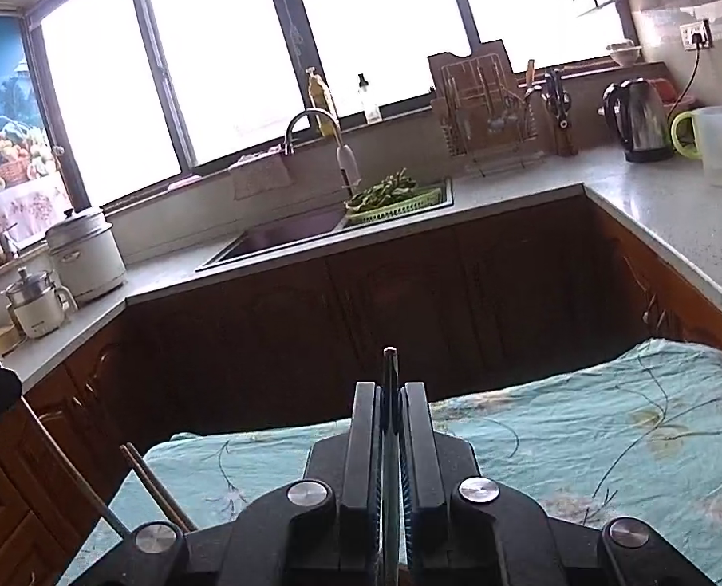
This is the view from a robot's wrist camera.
How far from the camera would you say the spot at [292, 174] is? [meters] A rough figure will do. Leave out the unit. -> 1.8
The spot at [234, 135] vs the spot at [31, 344], which is nearer the lens? -> spot at [31, 344]
How much is the distance from the spot at [31, 344] to the spot at [5, 304]? [meters] A rough figure will do. Leave out the unit. -> 0.4
Which is the more distant of the spot at [408, 335] and the spot at [66, 90]? -> spot at [66, 90]
I'd like the distance from the camera to the spot at [241, 184]. [meters] A rough figure will do. Leave out the unit. -> 1.8
